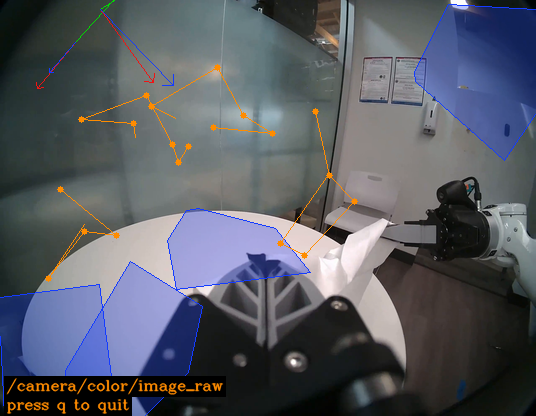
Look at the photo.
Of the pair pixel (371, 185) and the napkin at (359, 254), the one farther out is pixel (371, 185).
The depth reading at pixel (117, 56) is 23 in.
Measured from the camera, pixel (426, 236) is 10 in away.
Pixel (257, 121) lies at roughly 45 in from the camera.
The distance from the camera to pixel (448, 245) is 10 in.
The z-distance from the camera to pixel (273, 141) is 52 in.
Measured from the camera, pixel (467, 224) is 9 in away.
